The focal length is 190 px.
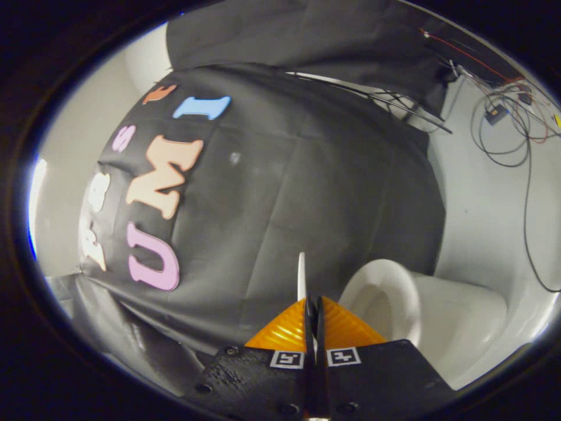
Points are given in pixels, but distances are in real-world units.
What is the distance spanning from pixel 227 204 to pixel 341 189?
1.132 feet

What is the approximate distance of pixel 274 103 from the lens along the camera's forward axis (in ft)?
1.816

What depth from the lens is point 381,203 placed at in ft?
1.564

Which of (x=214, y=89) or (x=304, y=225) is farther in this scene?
(x=214, y=89)

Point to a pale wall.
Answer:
(493, 193)

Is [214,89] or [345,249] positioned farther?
[214,89]

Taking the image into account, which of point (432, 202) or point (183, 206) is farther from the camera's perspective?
point (183, 206)

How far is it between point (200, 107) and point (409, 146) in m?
0.852

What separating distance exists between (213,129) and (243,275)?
0.585m

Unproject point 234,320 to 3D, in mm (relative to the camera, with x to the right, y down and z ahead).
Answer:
(-189, 436, 545)

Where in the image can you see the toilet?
(452, 322)

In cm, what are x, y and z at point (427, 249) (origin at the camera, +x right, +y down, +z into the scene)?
(44.2, 14.1, 43.4)

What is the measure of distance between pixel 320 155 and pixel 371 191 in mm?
189

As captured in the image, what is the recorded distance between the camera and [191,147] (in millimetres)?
622

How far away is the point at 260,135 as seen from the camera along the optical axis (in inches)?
22.00

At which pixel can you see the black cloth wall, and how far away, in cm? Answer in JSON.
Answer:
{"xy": [312, 187], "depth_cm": 51.2}

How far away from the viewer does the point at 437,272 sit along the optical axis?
39.9cm

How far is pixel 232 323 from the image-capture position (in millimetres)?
544

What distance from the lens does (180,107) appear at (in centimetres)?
66.9

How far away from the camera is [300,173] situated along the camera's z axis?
521 millimetres
